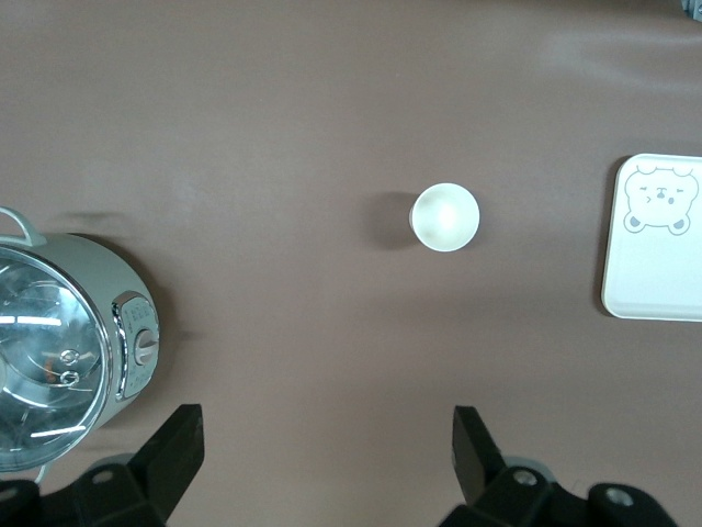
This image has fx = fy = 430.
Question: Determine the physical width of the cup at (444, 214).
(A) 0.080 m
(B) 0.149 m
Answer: A

